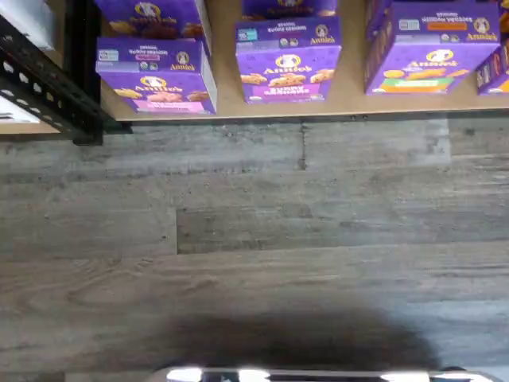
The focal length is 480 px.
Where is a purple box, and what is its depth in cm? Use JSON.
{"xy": [287, 57], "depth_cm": 64.8}
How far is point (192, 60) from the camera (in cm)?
62.7
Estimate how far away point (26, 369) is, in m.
0.84
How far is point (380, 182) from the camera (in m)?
0.87
